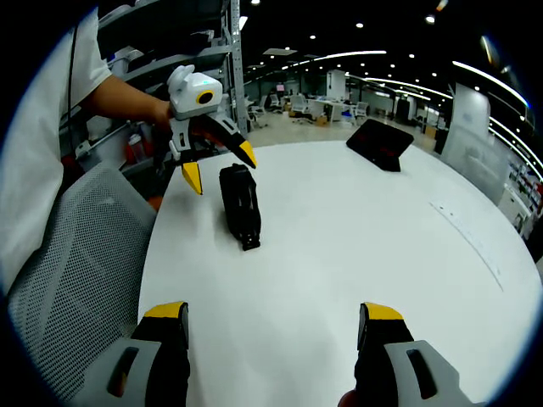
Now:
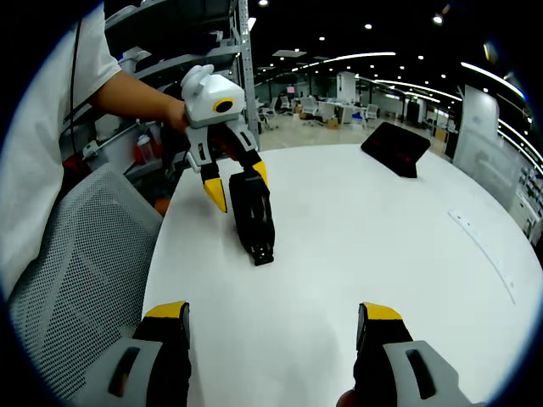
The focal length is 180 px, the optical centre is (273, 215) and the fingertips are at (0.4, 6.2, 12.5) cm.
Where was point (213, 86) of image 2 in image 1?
[196, 81]
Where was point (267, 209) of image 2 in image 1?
[254, 198]
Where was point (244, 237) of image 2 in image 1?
[232, 224]
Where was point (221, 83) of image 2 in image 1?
[203, 78]
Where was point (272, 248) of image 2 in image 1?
[258, 234]
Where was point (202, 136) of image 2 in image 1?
[184, 127]
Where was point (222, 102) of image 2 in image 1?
[204, 93]
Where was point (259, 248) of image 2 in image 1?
[246, 234]
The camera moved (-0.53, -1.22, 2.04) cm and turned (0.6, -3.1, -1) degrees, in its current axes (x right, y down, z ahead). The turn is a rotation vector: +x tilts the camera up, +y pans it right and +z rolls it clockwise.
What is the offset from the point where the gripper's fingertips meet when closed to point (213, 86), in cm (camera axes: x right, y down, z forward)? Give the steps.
Same point in image 1: (196, 81)
Lens distortion: too large to triangulate
Estimated depth ≈ 16.9 cm
Right of the camera ≈ -7.4 cm
Down from the camera ≈ -15.6 cm
From the fingertips = (right, down, depth) − fingertips = (-7.4, -15.6, 16.9) − (0.4, 6.2, 12.5) = (-7.8, -21.8, 4.4) cm
Would the fingertips close on that exact spot? no
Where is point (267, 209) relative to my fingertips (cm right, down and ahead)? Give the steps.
Same point in image 1: (254, 198)
Lens distortion: small
Corrected for the turn = (254, 198) rotated by (-0.6, 3.1, 1) degrees = (264, 200)
Disparity in y = 200 − 209 = -9 px, too small to triangulate
Estimated depth ≈ 20.9 cm
Right of the camera = (x − centre x) × depth / focal length = (267 − 273) × 20.9 / 180 = -0.7 cm
Down from the camera = (y − centre y) × depth / focal length = (209 − 215) × 20.9 / 180 = -0.7 cm
From the fingertips = (right, down, depth) − fingertips = (-0.7, -0.7, 20.9) − (0.4, 6.2, 12.5) = (-1.1, -6.9, 8.4) cm
Would the fingertips close on that exact spot? no
